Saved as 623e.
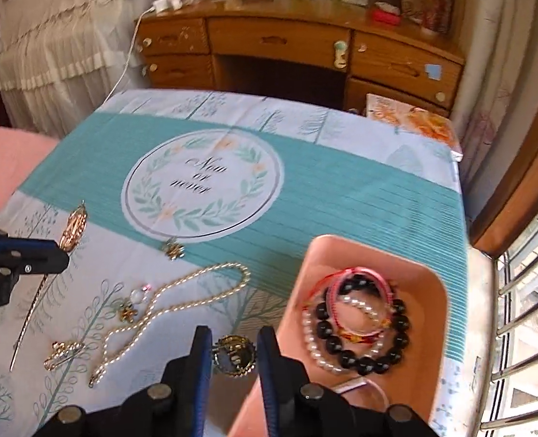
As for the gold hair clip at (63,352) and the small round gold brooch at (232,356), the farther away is the gold hair clip.
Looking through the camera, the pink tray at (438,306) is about twenty-one centimetres away.
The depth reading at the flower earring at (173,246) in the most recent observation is twenty-eight centimetres.
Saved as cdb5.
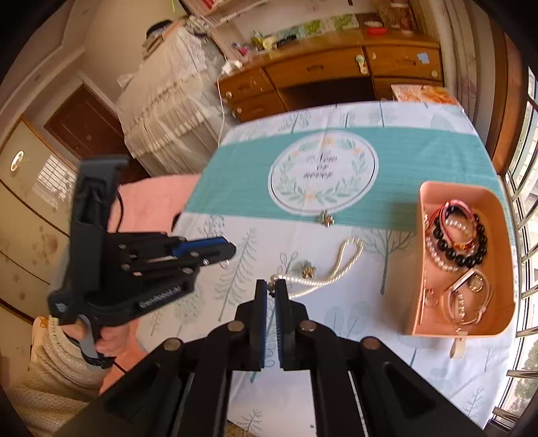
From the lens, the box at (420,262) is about seventeen centimetres away.
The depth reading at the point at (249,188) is forty centimetres.
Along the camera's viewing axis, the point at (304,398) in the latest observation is eighteen centimetres out.
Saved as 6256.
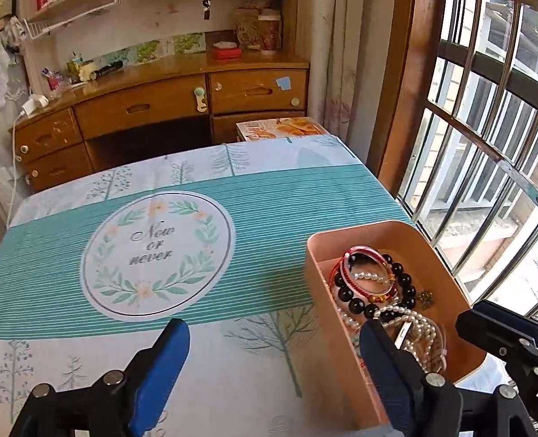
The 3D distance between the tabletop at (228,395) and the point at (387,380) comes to sixteen centimetres.
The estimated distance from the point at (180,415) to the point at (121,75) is one hundred eighteen centimetres.
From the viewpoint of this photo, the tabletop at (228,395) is nineteen centimetres away.
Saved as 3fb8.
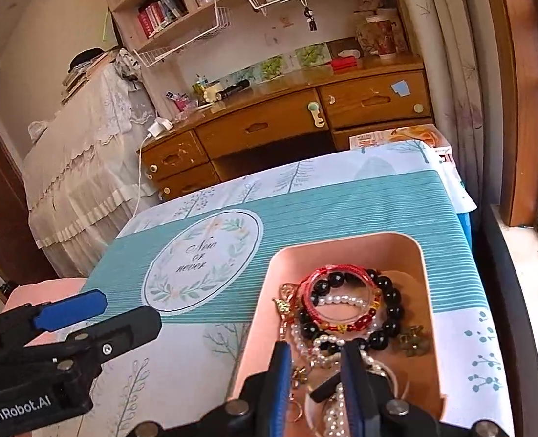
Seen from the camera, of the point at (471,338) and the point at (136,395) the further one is the point at (136,395).
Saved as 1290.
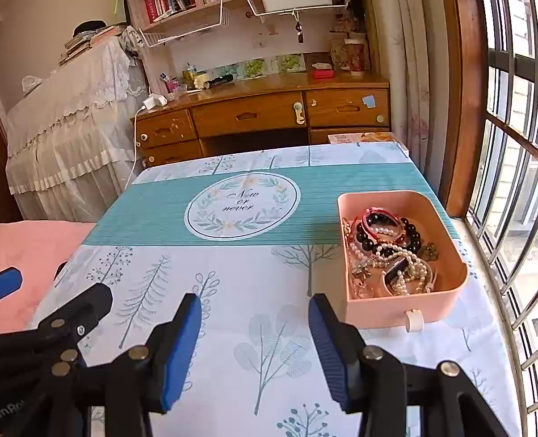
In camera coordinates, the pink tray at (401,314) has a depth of twenty-two centimetres.
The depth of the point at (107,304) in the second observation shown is nine centimetres.
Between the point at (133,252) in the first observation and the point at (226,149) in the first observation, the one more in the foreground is the point at (133,252) in the first observation.
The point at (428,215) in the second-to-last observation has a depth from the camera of twenty-nine centimetres.
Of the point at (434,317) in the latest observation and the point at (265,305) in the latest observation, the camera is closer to the point at (434,317) in the latest observation.
